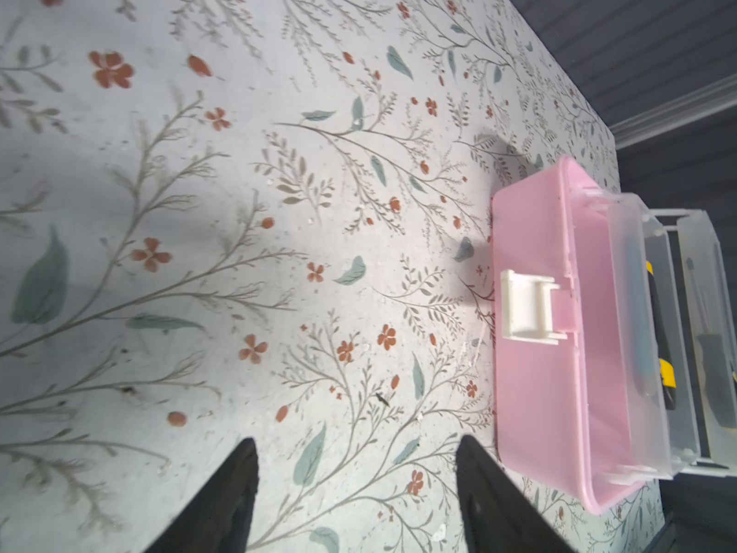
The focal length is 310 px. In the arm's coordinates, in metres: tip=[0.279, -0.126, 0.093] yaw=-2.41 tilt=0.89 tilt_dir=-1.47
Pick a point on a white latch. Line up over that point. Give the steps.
White latch: pixel (526, 302)
Where the gripper would land: (259, 413)
Error right in the picture ≈ 0.187 m
Error up in the picture ≈ 0.062 m
Picture right, in the arm's axes = (cos(yaw), sin(yaw)) = (cos(-2.41), sin(-2.41)) = (-0.744, -0.668)
Picture up, in the arm's axes = (-sin(yaw), cos(yaw)) = (0.668, -0.744)
Move = error right × picture right + error up × picture up = 0.187 × (-0.744, -0.668) + 0.062 × (0.668, -0.744) = (-0.098, -0.171) m
Target = tip + move = (0.279, -0.126) + (-0.098, -0.171) = (0.181, -0.297) m
Distance to move = √((-0.098)² + (-0.171)²) = 0.197 m
Lined up to begin with (within 0.02 m)? 0.197 ≥ 0.02, so no
